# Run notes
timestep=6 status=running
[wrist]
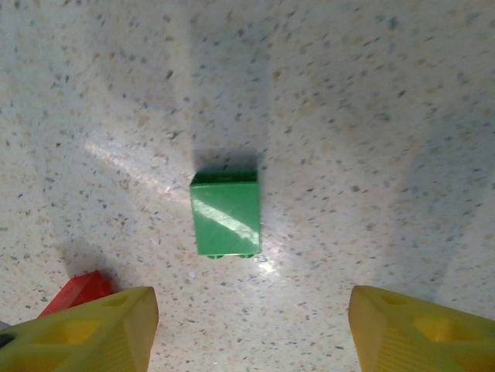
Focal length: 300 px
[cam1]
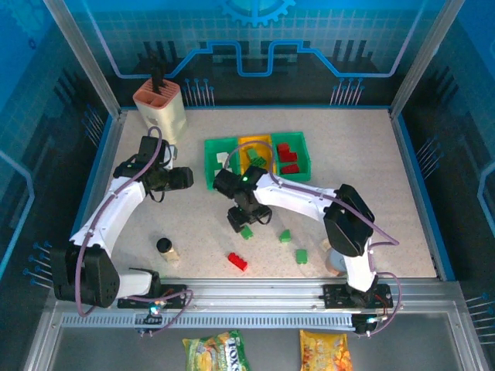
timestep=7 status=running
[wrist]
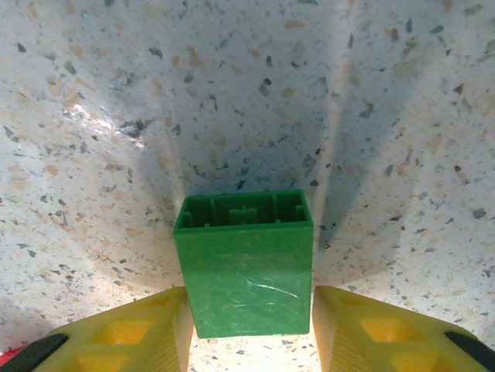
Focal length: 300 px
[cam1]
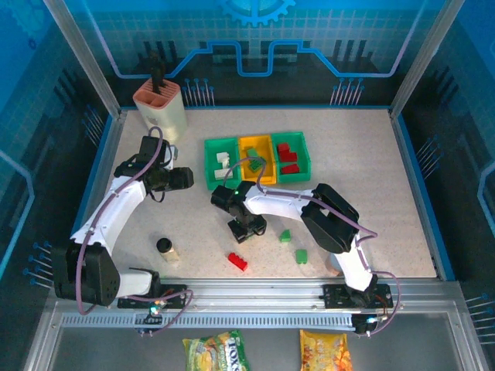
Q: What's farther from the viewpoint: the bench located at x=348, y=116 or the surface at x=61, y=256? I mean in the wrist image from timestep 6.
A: the surface at x=61, y=256
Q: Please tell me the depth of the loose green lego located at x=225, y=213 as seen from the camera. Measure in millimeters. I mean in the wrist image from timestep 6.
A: 142 millimeters
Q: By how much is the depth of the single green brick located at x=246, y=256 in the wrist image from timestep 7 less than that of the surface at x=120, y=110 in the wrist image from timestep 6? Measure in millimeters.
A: 68 millimeters
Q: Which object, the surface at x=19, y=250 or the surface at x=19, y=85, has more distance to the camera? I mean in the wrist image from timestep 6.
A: the surface at x=19, y=250
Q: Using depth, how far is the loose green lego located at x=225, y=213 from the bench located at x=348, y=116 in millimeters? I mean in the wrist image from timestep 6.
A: 72 millimeters
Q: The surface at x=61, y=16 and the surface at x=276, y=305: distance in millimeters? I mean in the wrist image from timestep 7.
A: 81 millimeters
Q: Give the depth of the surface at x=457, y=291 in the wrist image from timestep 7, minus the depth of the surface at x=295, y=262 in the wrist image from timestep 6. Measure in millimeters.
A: -73 millimeters
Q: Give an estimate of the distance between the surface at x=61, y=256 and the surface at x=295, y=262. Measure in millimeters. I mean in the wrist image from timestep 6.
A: 132 millimeters
